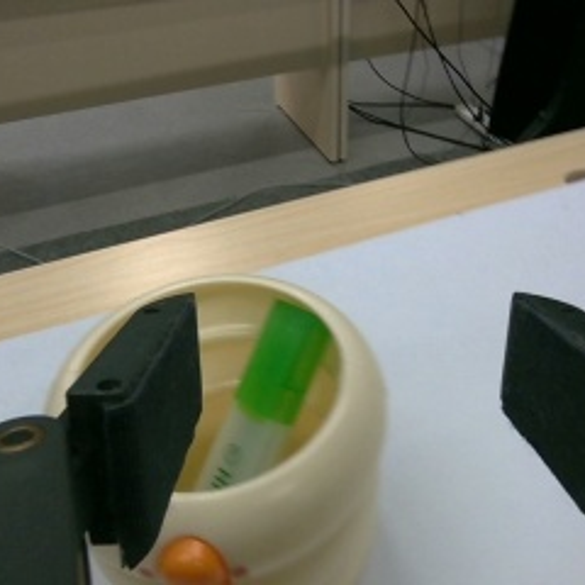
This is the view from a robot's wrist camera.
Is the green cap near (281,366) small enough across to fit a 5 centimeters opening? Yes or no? yes
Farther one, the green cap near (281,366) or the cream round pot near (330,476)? green cap
